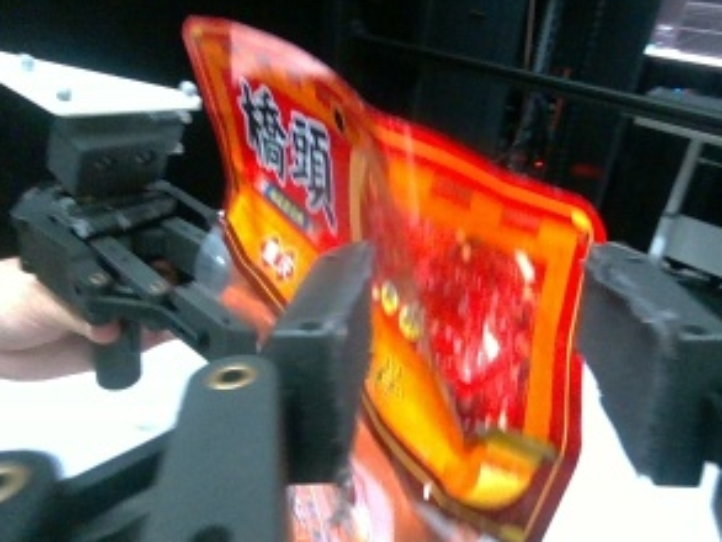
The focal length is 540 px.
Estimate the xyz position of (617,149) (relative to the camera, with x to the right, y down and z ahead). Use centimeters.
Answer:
(79.6, -38.0, 157.9)

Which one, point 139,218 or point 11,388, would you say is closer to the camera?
point 139,218

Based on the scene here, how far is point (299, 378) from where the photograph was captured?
74mm

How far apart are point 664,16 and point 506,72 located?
1.885 ft

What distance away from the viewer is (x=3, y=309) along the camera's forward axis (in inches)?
10.69

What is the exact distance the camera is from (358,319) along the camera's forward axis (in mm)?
84

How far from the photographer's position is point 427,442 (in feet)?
0.549

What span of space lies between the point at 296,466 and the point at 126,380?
0.265m

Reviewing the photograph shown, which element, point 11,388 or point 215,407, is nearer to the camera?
point 215,407

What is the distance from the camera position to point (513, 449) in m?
0.153

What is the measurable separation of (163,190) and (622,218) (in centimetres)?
211.2

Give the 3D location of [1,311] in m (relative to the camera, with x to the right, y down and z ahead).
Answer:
(-0.168, 0.019, 0.272)

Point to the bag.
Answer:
(444, 289)

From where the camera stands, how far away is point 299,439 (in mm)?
77

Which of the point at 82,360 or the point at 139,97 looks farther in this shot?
the point at 82,360

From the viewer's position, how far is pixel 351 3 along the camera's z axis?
1485 millimetres

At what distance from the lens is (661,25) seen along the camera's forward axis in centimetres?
142.7

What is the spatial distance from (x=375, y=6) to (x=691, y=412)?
5.824 ft
